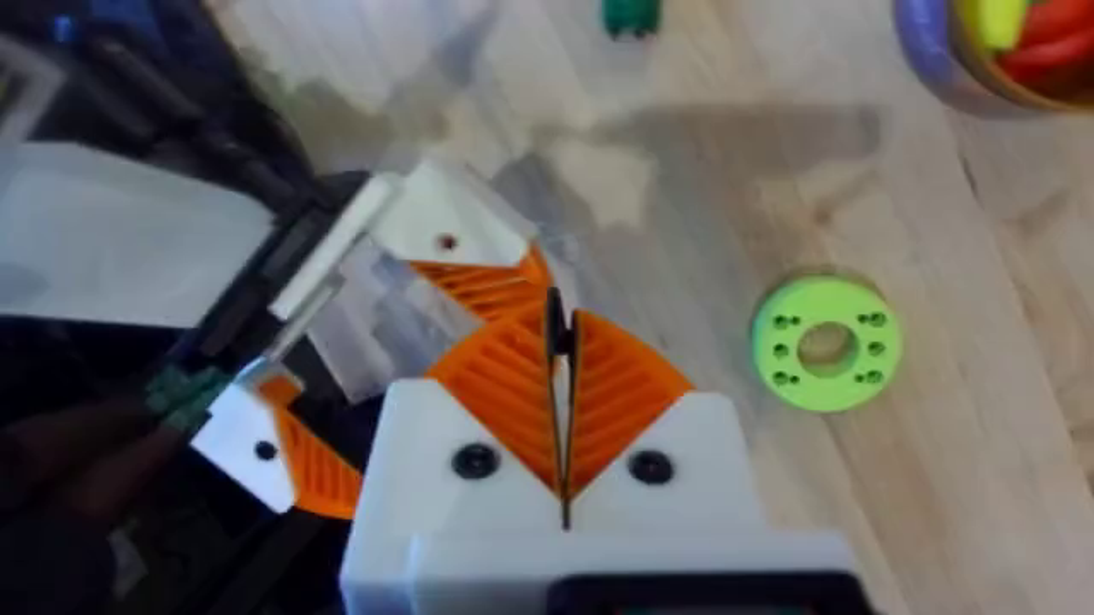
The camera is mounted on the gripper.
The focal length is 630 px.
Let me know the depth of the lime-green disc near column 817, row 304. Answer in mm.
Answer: 389
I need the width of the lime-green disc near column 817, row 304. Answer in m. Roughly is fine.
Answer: 0.09
